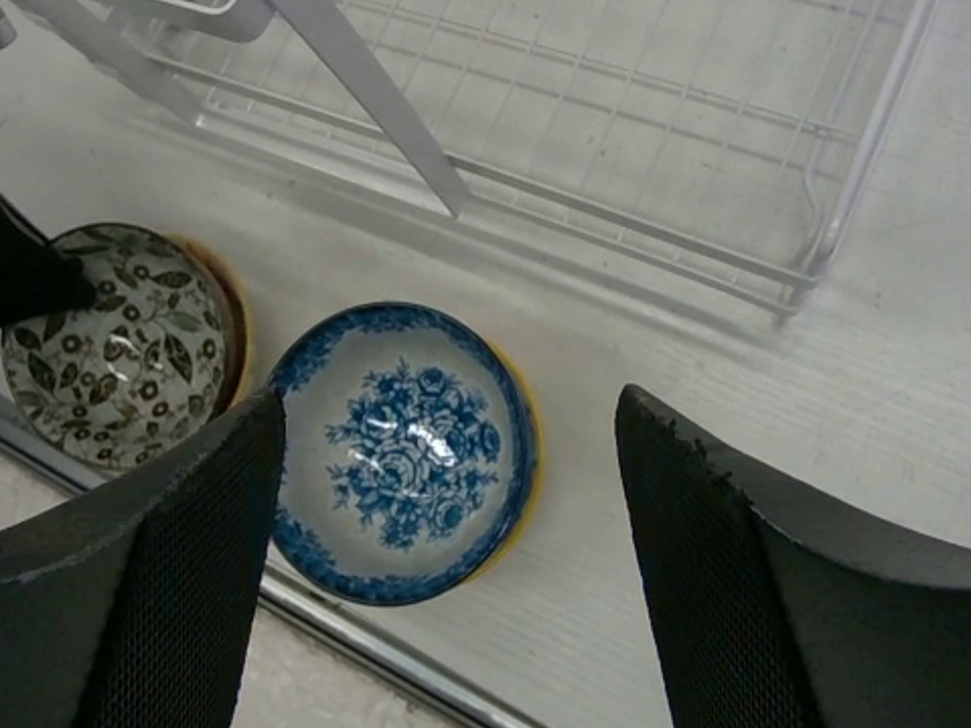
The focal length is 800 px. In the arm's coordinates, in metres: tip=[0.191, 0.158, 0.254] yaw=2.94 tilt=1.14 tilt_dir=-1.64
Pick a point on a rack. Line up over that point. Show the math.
Rack: at (607, 27)
Going straight down, the gripper lands at: (599, 448)
Gap right in the picture ~ 0.013 m
Gap up in the picture ~ 0.220 m
Picture right, in the arm's axes = (cos(yaw), sin(yaw)) = (cos(2.94), sin(2.94)) = (-0.980, 0.200)
Picture up, in the arm's axes = (-sin(yaw), cos(yaw)) = (-0.200, -0.980)
Move = gap right * picture right + gap up * picture up = 0.013 * (-0.980, 0.200) + 0.220 * (-0.200, -0.980) = (-0.057, -0.213) m
New position = tip + move = (0.191, 0.158) + (-0.057, -0.213) = (0.134, -0.055) m
Distance to move = sqrt((-0.057)**2 + (-0.213)**2) = 0.220 m
Lined up already (within 0.02 m)? 0.220 >= 0.02, so no
